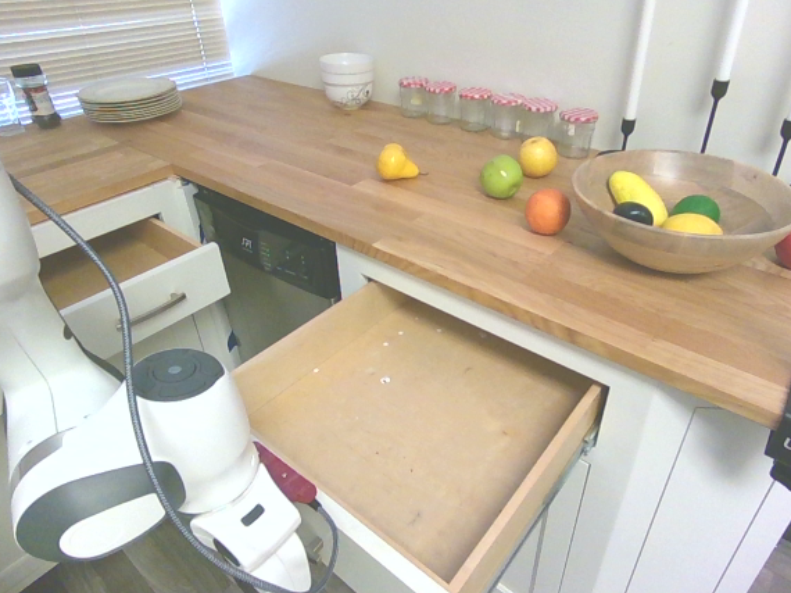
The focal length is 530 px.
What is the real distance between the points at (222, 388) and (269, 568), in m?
0.17
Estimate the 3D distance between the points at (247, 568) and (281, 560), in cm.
3.5
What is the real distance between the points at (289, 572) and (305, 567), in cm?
2.0
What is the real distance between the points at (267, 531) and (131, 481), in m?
0.14
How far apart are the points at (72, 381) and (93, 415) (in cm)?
4.4
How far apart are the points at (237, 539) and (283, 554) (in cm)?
4.7
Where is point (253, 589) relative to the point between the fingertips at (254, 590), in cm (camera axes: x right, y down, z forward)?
0.5, -1.5, -2.3
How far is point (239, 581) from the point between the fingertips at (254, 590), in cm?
3.8
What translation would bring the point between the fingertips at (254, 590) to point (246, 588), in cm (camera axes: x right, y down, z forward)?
0.1, -2.3, -3.3
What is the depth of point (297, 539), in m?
0.50
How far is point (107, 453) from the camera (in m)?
0.39
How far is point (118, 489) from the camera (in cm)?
38.6
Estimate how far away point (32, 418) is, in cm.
43.3
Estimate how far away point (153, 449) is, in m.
0.41
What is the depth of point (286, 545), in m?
0.49
